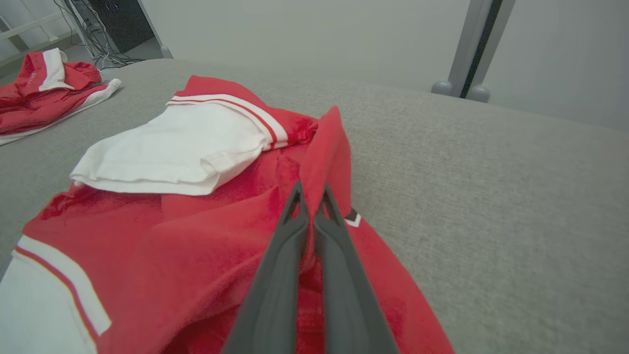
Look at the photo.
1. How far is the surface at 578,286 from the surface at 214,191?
about 20.8 cm
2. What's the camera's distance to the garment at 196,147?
about 17.0 cm
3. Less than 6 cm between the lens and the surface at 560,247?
nope
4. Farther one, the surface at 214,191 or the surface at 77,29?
the surface at 77,29
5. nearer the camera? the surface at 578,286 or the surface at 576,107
the surface at 578,286
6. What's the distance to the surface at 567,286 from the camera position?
about 11.1 cm
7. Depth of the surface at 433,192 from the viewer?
about 15.7 cm
